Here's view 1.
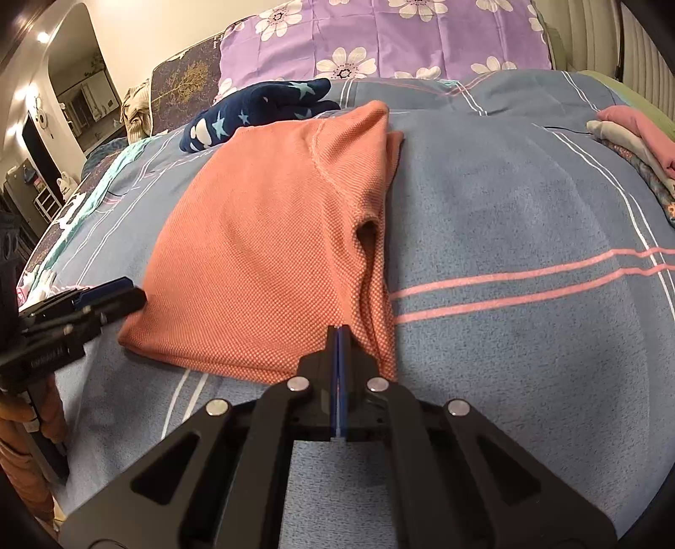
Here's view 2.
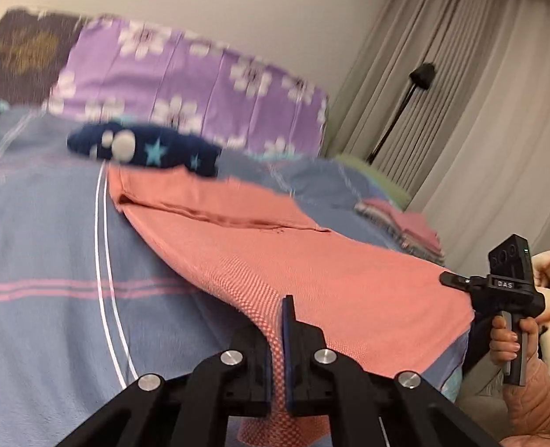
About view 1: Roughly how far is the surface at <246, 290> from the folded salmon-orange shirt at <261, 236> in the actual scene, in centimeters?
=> It's about 3.7 centimetres.
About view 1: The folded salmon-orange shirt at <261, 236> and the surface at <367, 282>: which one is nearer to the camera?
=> Pretty sure it's the surface at <367, 282>.
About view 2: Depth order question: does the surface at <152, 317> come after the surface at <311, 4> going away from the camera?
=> No.
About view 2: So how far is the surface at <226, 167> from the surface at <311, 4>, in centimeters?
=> That's roughly 132.4 centimetres.
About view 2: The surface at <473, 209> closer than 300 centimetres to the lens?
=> Yes.
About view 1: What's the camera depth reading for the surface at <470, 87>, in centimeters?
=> Around 48.9 centimetres.
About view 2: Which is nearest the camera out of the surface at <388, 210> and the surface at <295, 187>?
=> The surface at <388, 210> is closer.
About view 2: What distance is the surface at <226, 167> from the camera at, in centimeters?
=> The camera is 86.7 centimetres from the surface at <226, 167>.
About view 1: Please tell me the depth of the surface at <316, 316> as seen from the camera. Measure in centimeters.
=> The depth is 12.0 centimetres.
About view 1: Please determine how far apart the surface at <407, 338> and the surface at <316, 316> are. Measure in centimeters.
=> 4.3 centimetres
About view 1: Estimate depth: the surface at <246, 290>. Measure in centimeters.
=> The depth is 13.3 centimetres.
